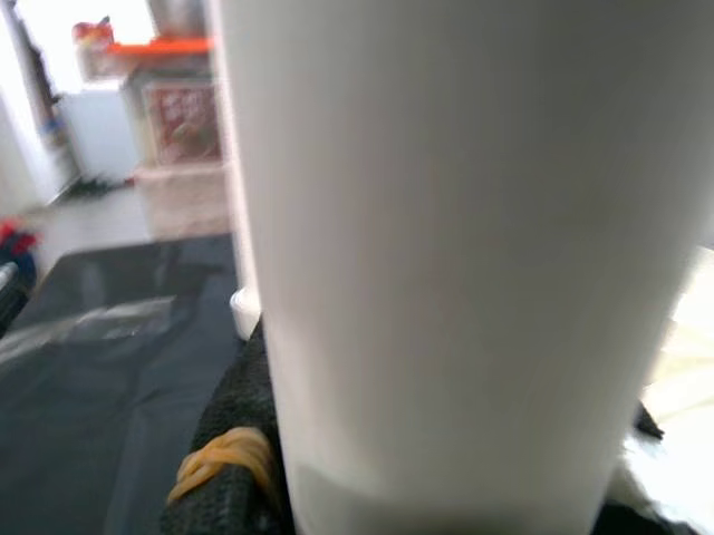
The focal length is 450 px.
The actual distance between the spot at (36, 328) and the spot at (546, 203) is close to 51.6 cm.
Measured from the camera, the spot at (402, 485) is 7.0 cm away.
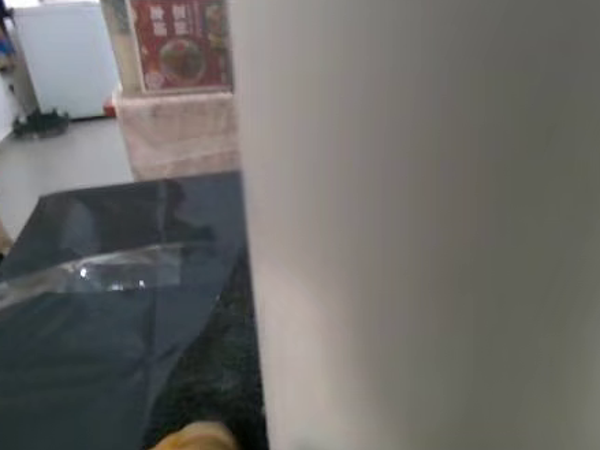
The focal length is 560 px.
The actual distance between the spot at (198, 23) and the spot at (198, 114) is close to 17.4 cm.
Measured from the camera, the spot at (498, 44) is 4.6 cm away.
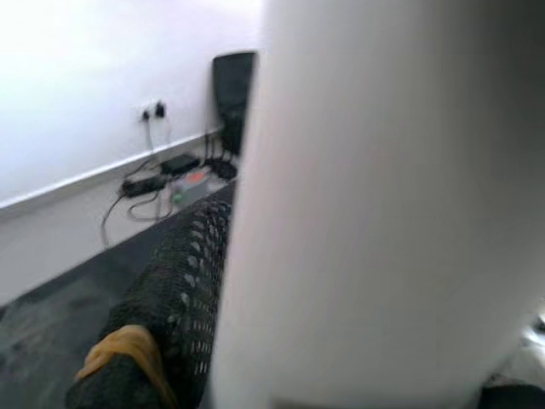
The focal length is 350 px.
The actual distance between the spot at (394, 373) and the spot at (291, 334) is close to 1.4 cm.
Measured from the camera, the spot at (23, 313) is 25.6 cm away.
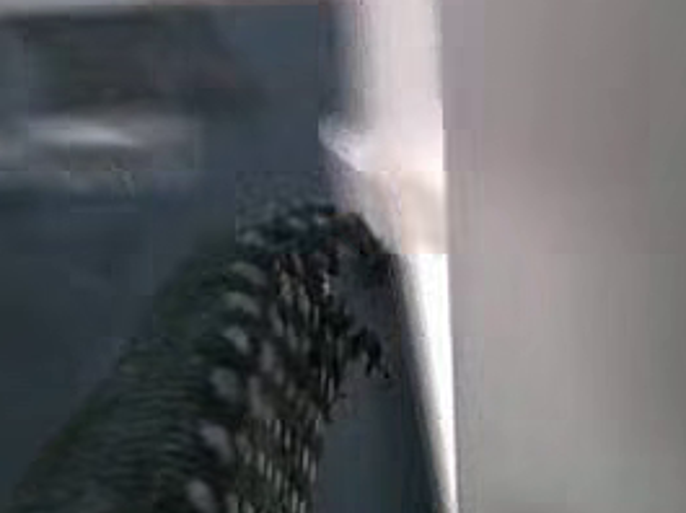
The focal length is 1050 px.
The actual distance between the spot at (604, 286) and the spot at (133, 211) is close to 41.2 cm.
Measured from the camera, the spot at (296, 338) is 7.5 cm away.
